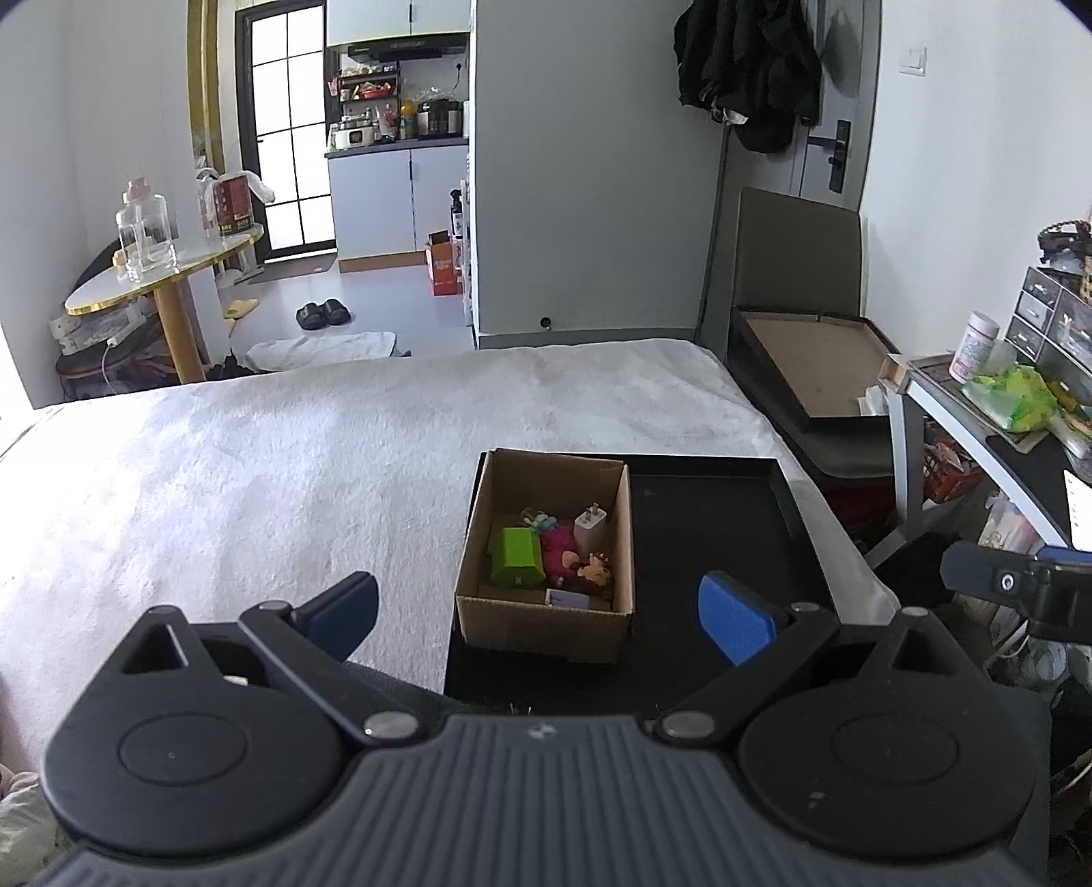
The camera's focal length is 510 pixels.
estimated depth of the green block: 49.0 cm
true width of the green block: 4.8 cm
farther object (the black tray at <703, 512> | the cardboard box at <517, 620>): the black tray
